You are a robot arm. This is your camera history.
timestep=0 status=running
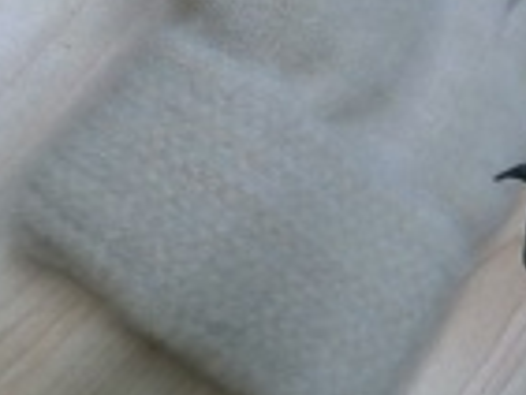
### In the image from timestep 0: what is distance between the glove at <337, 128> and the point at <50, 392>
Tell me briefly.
Straight line: 0.073 m.

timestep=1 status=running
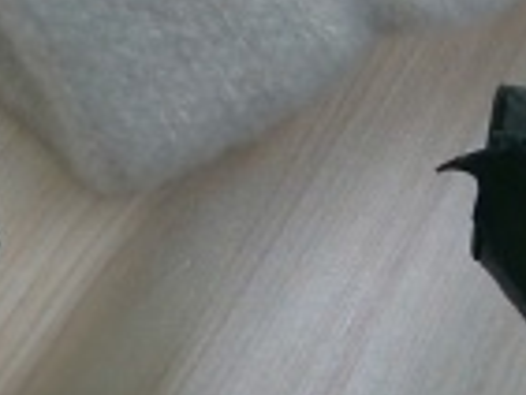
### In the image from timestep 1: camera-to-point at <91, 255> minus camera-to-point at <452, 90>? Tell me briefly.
My estimate is -0.038 m.

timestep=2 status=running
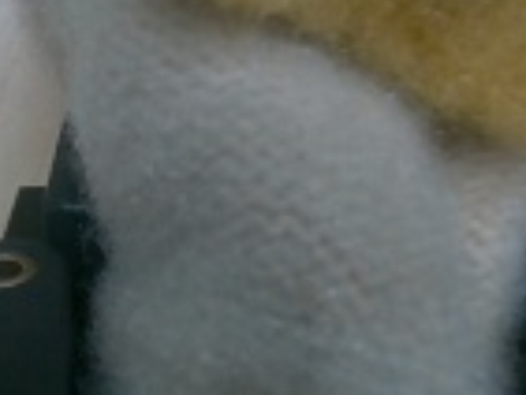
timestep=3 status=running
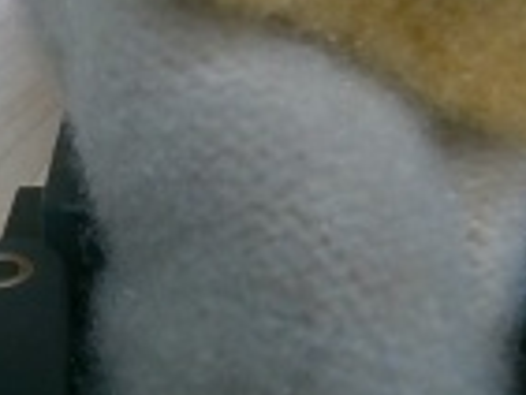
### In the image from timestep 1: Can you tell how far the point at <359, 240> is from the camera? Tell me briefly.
It's 0.179 m away.

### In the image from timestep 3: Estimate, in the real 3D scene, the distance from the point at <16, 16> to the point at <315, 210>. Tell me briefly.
Straight line: 0.169 m.

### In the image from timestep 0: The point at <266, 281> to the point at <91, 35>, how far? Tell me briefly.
approx 0.066 m

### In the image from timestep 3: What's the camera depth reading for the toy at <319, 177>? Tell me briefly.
About 0.063 m.

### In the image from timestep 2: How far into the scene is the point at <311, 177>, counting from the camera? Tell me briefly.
It's roughly 0.066 m from the lens.

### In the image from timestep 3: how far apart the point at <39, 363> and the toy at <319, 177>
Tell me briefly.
The distance is about 0.027 m.

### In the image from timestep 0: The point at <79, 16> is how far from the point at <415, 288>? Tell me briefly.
Around 0.089 m.

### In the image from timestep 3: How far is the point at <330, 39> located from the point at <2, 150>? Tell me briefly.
I'd say 0.154 m.

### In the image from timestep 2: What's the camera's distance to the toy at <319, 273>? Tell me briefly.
I'd say 0.066 m.

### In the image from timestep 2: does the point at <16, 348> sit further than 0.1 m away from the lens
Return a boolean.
False

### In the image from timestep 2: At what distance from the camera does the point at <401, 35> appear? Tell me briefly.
Depth: 0.070 m.

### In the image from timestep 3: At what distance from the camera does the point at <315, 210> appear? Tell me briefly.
The depth is 0.063 m.

